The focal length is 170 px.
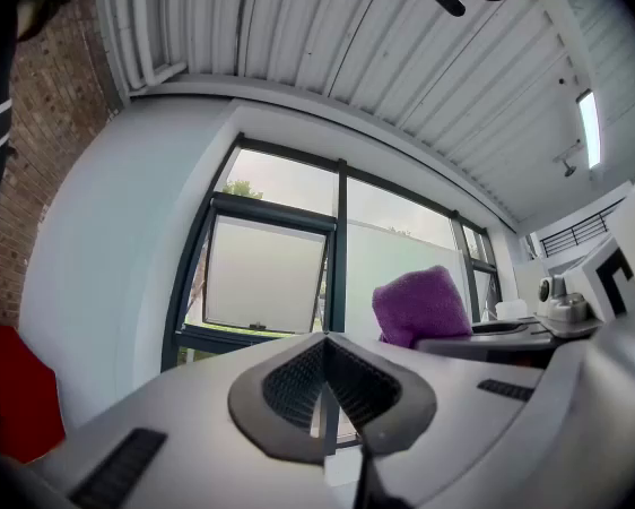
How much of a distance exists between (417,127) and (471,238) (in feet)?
5.784

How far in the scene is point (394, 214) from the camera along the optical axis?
4.919 ft

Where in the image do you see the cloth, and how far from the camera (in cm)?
(419, 307), 11.3 cm

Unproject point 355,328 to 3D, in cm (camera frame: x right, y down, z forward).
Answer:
(24.6, 49.1, 105.9)

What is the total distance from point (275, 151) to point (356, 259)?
1.099 m

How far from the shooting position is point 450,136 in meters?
1.170

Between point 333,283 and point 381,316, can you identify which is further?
point 333,283

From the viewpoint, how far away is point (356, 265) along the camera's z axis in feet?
3.940

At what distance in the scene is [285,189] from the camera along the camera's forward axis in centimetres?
124.0

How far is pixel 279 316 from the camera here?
1.137 m

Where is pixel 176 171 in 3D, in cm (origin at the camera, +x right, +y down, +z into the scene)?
(-70.8, -40.8, 66.8)

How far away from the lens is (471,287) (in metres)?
1.450

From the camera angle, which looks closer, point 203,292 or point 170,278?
point 170,278

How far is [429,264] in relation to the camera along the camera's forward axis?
4.725 feet

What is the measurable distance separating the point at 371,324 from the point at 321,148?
142.6 centimetres

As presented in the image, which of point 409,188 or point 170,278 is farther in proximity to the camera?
point 409,188

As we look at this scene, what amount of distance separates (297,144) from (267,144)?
0.258m

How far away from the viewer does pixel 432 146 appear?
1.326 meters
